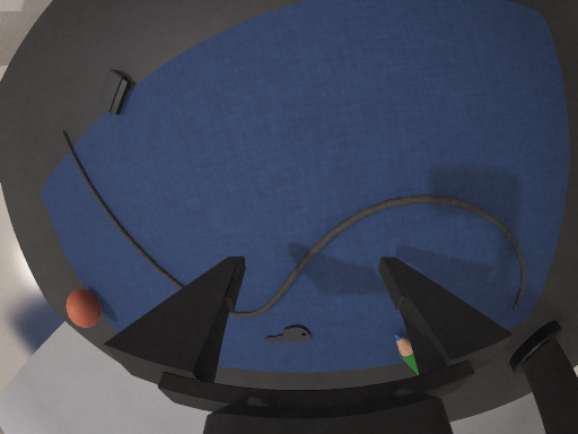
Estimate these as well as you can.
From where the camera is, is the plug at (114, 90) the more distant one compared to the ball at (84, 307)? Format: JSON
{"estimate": false}
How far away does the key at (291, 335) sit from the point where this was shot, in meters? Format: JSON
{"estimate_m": 0.164}
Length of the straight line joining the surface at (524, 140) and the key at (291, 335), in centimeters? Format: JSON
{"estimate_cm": 21.8}
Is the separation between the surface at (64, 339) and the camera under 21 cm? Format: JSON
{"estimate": false}
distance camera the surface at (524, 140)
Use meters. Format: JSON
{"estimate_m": 0.079}
